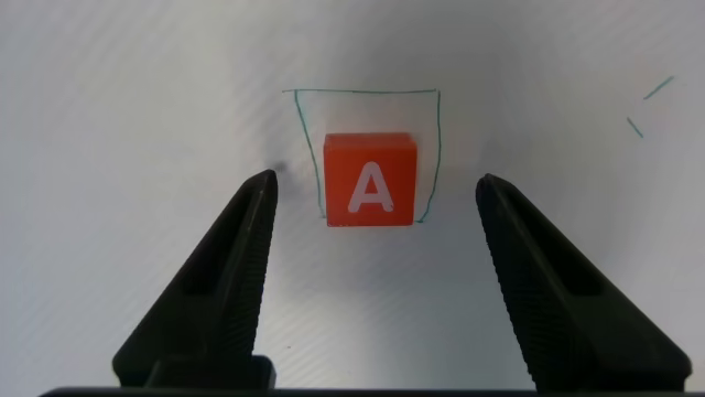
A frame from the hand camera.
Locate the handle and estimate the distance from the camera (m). not in frame
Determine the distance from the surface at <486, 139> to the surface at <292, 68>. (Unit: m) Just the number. 0.07
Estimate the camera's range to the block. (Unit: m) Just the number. 0.11
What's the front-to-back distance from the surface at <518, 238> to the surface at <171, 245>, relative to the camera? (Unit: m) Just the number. 0.05
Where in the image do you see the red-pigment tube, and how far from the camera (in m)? not visible
